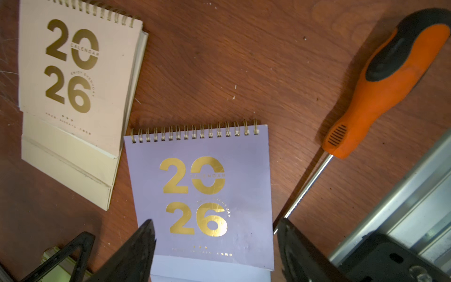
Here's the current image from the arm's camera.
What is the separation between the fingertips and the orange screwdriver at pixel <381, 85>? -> ~13.2 centimetres
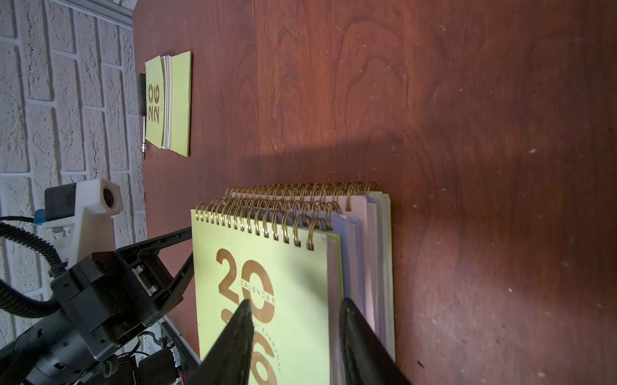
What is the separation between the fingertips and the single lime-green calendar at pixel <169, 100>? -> ~41.9 centimetres
